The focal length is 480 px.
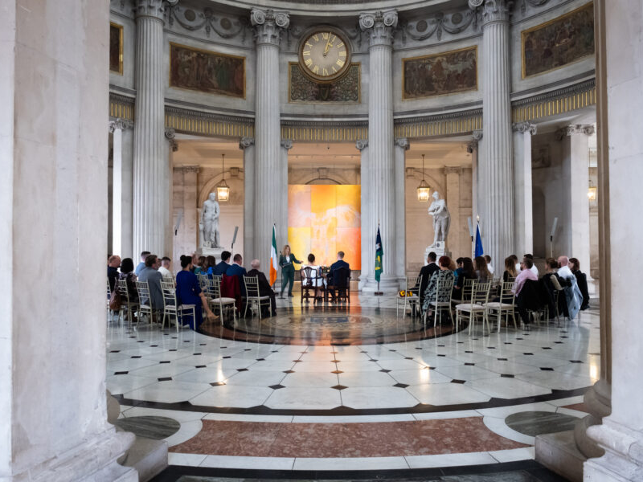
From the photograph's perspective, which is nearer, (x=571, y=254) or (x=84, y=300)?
(x=84, y=300)

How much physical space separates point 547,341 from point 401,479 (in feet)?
17.1

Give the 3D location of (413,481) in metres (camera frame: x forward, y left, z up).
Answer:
(2.68, -0.52, -1.35)

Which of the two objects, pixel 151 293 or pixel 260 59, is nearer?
pixel 151 293

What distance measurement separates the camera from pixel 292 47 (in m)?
16.1

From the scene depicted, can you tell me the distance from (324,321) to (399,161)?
27.2 ft

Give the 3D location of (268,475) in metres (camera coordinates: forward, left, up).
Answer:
(2.77, 0.30, -1.34)

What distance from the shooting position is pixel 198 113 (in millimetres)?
15137

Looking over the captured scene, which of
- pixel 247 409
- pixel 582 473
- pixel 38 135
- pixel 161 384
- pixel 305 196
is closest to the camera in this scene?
pixel 38 135

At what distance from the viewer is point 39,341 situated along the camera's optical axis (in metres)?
1.98

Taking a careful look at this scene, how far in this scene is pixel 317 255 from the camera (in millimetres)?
20752

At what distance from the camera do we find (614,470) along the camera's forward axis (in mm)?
2081

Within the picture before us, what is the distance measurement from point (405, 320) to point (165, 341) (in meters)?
4.33

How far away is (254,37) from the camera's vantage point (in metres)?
15.8

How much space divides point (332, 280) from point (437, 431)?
8767 mm

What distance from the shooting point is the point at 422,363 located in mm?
5627

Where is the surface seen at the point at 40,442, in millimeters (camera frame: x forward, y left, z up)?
(1970, 1124, -807)

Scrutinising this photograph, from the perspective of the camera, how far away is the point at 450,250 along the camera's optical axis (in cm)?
2226

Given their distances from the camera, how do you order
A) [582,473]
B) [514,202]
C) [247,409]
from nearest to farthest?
[582,473], [247,409], [514,202]

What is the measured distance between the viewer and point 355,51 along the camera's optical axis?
16.2 metres

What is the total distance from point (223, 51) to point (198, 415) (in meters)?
14.0

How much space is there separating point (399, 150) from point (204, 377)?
1229 centimetres
